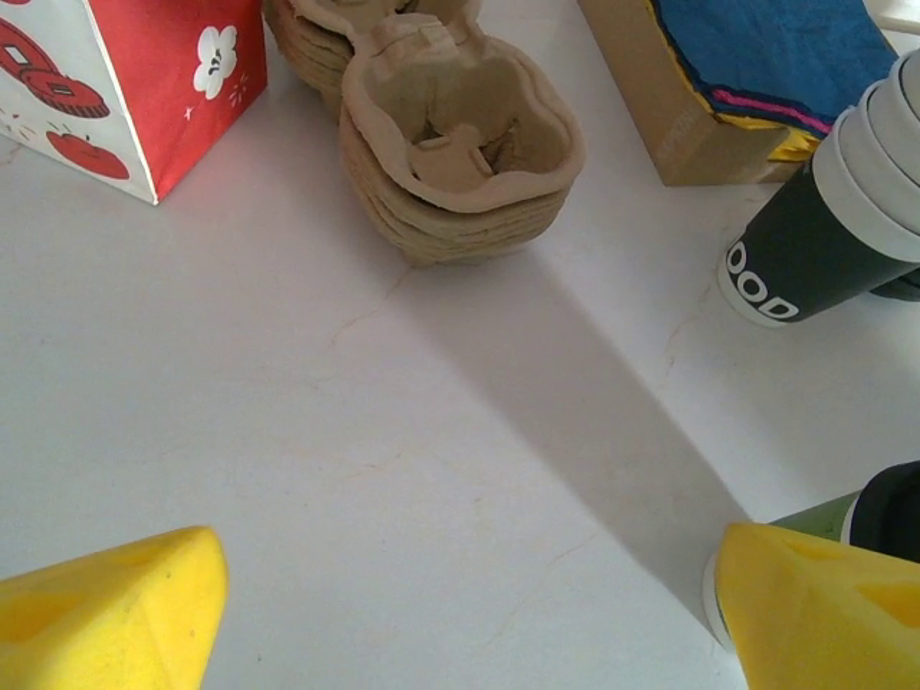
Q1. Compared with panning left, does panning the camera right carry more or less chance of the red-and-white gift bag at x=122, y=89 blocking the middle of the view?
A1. Less

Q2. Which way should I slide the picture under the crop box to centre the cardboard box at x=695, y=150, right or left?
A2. Left

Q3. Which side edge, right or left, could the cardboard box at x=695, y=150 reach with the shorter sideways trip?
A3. Right

